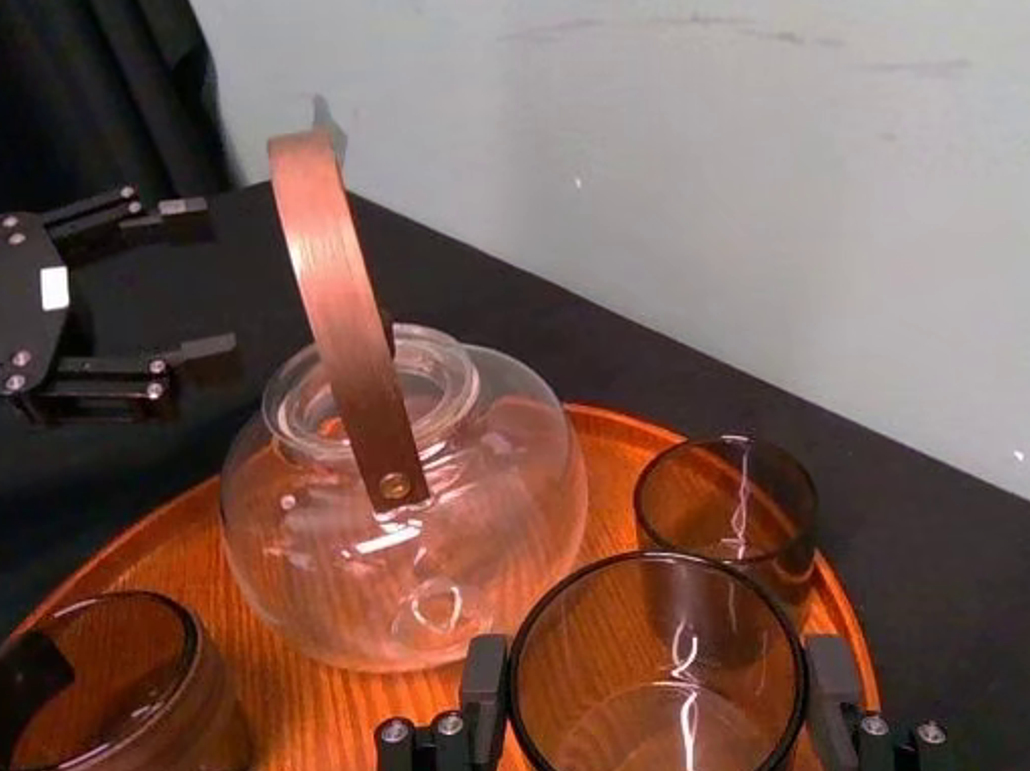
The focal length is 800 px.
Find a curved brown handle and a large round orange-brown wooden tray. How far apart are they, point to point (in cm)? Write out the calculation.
Curved brown handle: pixel (326, 251), depth ~ 21.7 cm
Large round orange-brown wooden tray: pixel (312, 713), depth ~ 29.4 cm
Offset in the image plane ~ 15.9 cm
Depth offset = 29.4 - 21.7 = 7.7 cm
Distance = sqrt(offset in the image plane**2 + depth offset**2) = sqrt(15.9**2 + 7.7**2) = 17.7 cm
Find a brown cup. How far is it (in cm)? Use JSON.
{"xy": [106, 705], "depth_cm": 28.4}
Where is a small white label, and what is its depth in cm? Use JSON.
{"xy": [55, 299], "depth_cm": 28.8}
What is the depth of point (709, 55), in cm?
38.4
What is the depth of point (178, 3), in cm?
81.1
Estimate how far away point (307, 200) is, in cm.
22.1
